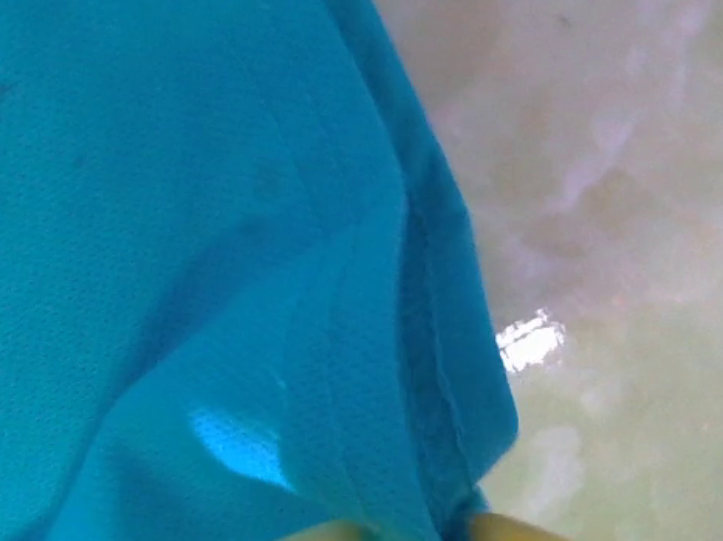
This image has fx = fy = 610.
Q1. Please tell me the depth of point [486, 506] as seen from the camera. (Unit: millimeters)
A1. 126mm

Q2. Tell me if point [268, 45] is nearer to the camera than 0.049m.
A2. no

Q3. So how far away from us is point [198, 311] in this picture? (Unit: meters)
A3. 0.112m

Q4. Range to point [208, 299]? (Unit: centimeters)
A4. 11.2cm

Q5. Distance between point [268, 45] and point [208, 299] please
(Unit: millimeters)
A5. 45mm

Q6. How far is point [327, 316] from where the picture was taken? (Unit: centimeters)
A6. 10.2cm

